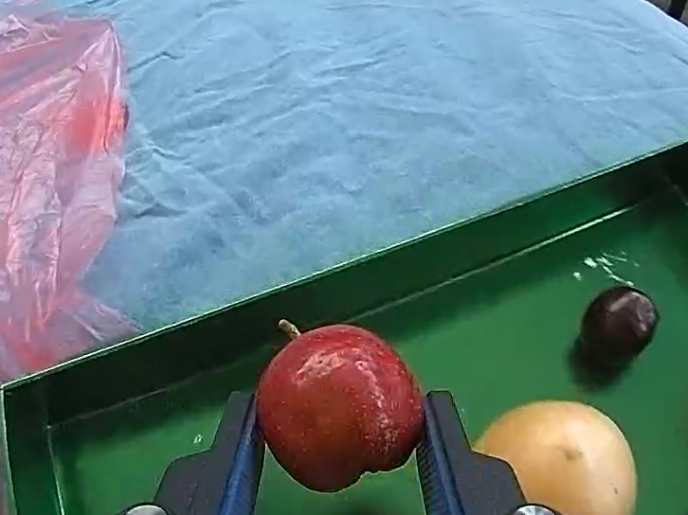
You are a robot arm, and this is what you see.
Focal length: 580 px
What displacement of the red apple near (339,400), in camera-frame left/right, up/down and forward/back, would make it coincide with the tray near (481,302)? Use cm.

5.5 cm right, 1.0 cm up, 11.1 cm forward

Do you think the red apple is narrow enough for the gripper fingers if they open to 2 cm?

no

